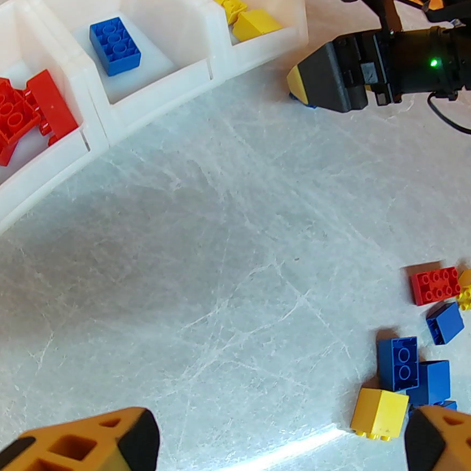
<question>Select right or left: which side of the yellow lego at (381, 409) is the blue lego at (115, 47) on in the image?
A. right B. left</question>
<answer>B</answer>
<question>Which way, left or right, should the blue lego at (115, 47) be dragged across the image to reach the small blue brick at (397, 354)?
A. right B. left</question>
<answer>A</answer>
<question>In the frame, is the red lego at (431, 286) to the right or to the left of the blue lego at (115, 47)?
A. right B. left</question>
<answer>A</answer>
